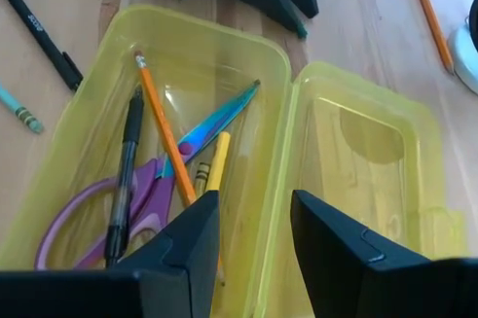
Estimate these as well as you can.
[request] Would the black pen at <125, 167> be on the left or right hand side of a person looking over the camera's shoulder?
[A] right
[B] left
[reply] B
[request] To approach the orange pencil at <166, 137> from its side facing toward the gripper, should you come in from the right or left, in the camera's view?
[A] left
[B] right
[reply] B
